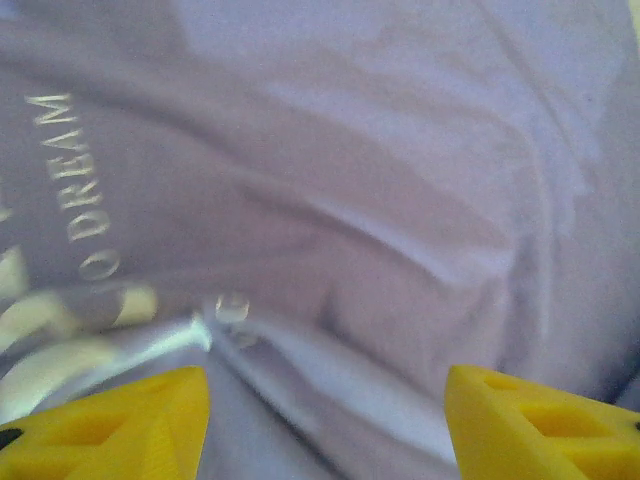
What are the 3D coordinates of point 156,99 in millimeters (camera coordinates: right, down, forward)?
(-52, -44, 124)

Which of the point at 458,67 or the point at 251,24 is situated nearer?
the point at 251,24

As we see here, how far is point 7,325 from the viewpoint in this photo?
0.101 metres

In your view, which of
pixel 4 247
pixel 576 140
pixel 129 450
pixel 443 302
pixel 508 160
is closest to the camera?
pixel 129 450

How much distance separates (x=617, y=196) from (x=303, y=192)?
23.6cm

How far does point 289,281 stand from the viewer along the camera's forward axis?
14.0 centimetres

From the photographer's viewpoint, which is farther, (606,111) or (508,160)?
(606,111)

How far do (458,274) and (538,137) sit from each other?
105mm

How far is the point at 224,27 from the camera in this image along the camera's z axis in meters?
0.137

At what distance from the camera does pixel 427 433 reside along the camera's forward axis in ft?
0.539

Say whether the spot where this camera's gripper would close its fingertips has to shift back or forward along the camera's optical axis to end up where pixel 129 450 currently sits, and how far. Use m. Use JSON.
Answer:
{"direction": "back", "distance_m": 0.034}

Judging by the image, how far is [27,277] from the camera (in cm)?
10.4

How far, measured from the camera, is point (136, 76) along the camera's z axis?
12.2cm

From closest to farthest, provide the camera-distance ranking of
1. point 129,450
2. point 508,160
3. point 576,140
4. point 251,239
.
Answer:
1. point 129,450
2. point 251,239
3. point 508,160
4. point 576,140

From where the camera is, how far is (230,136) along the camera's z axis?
13.5cm

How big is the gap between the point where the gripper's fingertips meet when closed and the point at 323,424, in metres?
0.058

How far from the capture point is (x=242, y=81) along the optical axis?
13.9cm

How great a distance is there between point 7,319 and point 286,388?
0.084 meters

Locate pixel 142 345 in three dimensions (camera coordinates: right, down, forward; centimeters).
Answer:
(-5.3, 3.1, 11.6)

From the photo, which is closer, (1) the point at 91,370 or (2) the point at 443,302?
(1) the point at 91,370

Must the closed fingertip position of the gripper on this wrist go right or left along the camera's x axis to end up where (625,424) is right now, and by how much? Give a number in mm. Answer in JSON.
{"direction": "right", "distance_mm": 48}

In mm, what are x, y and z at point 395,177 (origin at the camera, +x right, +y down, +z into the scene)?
(32, -27, 169)

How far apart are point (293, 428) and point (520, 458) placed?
3.57 inches

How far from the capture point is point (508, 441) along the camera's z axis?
0.210 ft

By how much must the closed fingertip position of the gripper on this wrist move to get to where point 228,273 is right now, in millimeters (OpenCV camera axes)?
(-32, -24, 37)

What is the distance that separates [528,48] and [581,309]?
0.155m

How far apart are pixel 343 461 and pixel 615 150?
269mm
